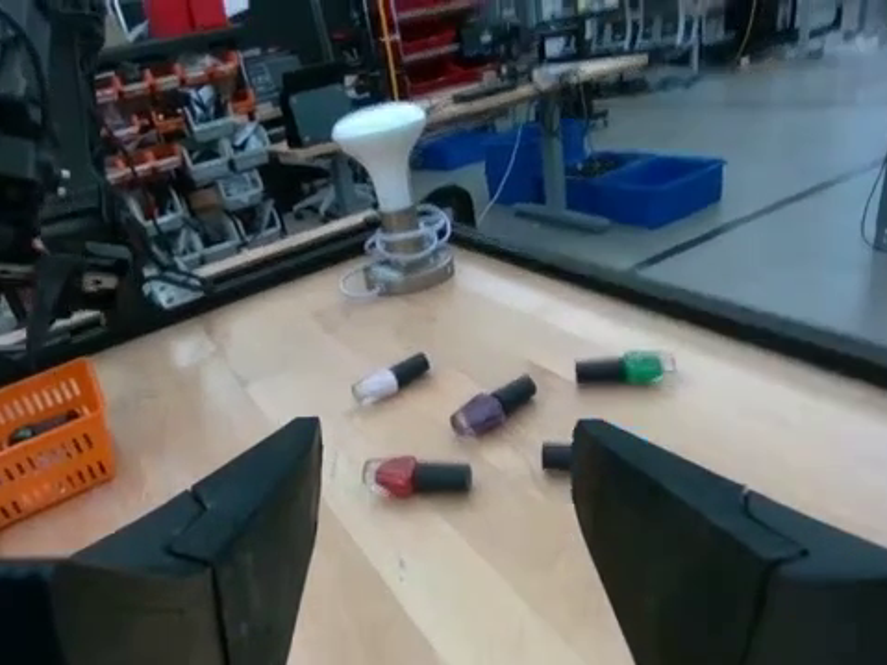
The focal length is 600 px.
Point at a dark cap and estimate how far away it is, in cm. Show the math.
Location: (441, 478)
Edge pixels: (412, 477), (471, 477)
Size in pixels = 471 - 412 = 59 px
True size: about 3.3 cm
Depth = focal length * true size / size in pixels = 600 * 3.3 / 59 = 33.6 cm
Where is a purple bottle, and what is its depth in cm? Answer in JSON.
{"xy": [489, 408], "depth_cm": 38.1}
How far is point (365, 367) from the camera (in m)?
0.49
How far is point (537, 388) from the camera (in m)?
0.41
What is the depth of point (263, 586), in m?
0.07
